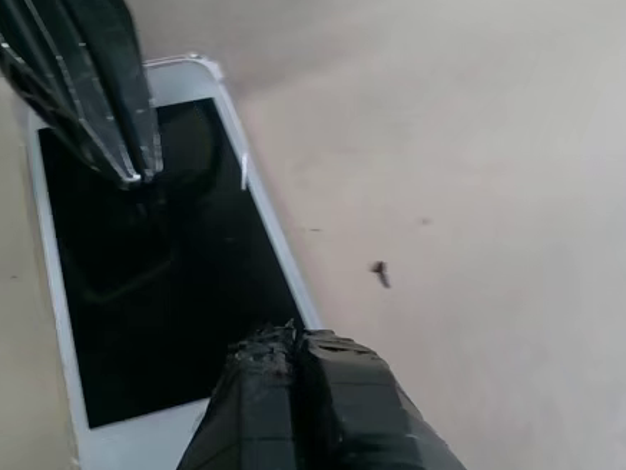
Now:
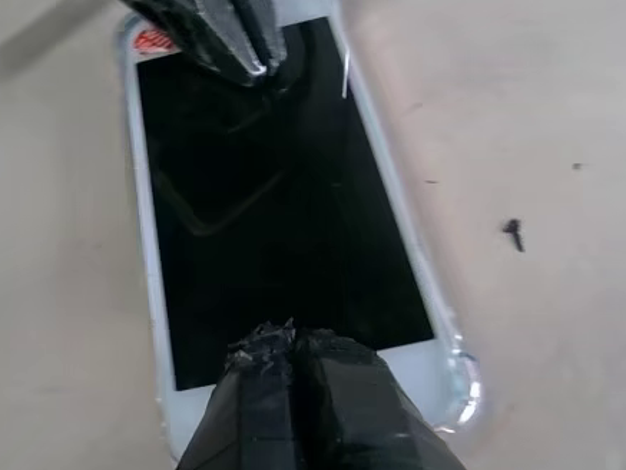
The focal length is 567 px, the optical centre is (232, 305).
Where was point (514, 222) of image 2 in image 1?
[380, 264]
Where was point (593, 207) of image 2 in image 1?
[440, 251]
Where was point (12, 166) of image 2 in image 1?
out of view
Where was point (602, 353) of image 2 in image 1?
[457, 369]
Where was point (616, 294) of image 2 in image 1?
[463, 321]
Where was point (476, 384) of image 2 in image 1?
hidden
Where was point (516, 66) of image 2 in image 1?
[372, 138]
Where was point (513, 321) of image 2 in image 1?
[386, 346]
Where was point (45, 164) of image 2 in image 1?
out of view
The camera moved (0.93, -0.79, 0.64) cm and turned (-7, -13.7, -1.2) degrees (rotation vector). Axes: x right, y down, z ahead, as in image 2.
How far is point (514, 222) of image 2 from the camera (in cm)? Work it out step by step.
In image 1: (380, 264)
Lens distortion: small
Without the rotation = (380, 264) rotated by (7, 13.7, 1.2) degrees = (544, 190)
Shift in y = 190 - 222 = -32 px
Pixels from centre = 190 - 305 = -115 px
Depth = (focal length * move down - pixels from centre * move ahead) / shift = (567 * (-0.79) - (-115) * 0.64) / (-32) = (-447.93 - (-73.6)) / (-32) = -374.33 / (-32) = 11.7 cm
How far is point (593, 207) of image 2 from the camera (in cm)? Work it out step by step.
In image 1: (440, 251)
Lens distortion: small
Without the rotation = (440, 251) rotated by (7, 13.7, 1.2) degrees = (621, 174)
Shift in y = 174 - 207 = -33 px
Pixels from centre = 174 - 305 = -131 px
Depth = (focal length * move down - pixels from centre * move ahead) / shift = (567 * (-0.79) - (-131) * 0.64) / (-33) = (-447.93 - (-83.84)) / (-33) = -364.09 / (-33) = 11.0 cm
